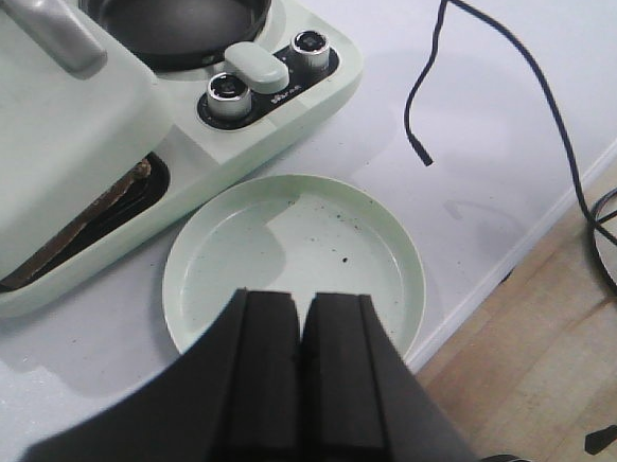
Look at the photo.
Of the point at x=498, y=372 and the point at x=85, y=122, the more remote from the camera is the point at x=498, y=372.
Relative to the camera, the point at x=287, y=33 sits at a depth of 0.455 metres.
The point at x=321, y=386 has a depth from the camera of 0.082 metres.
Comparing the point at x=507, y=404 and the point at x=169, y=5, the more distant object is the point at x=507, y=404.
